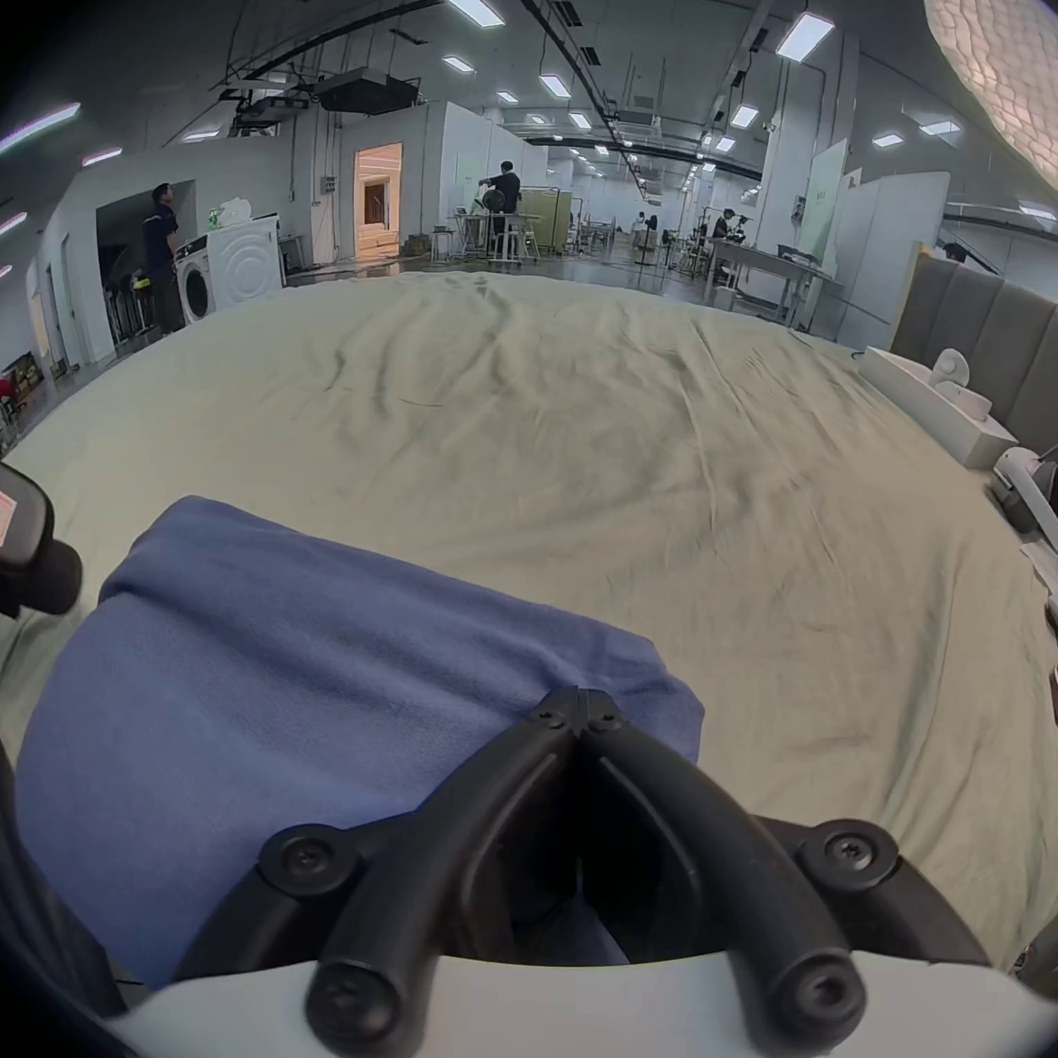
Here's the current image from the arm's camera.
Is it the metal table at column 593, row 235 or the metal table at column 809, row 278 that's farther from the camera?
metal table at column 593, row 235

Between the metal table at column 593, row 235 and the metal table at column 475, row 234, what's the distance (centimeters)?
193.1

